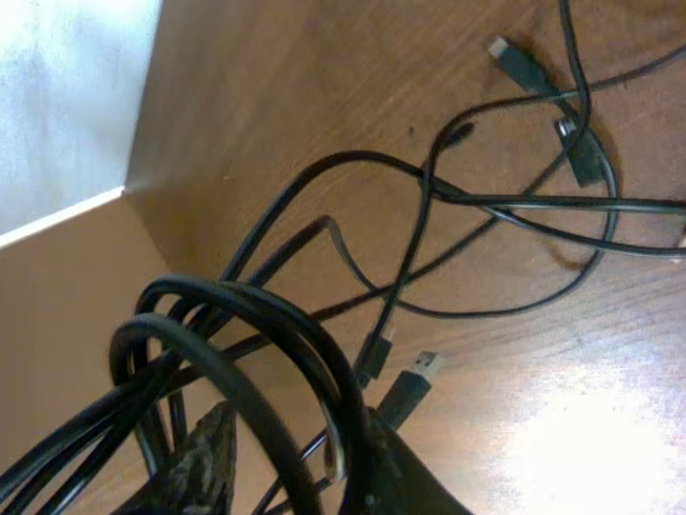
Operator: Which of these is closer to the viewer: the spot at pixel (83, 185) or the spot at pixel (562, 349)?
Robot: the spot at pixel (562, 349)
Operator: Find the distance between the spot at pixel (396, 329) and the camera.
Robot: about 41.2 cm
Operator: what depth is the spot at pixel (97, 306) at
Robot: about 75.1 cm
Operator: Estimate how far from the lens the spot at pixel (343, 213) is.
Robot: about 39.1 cm
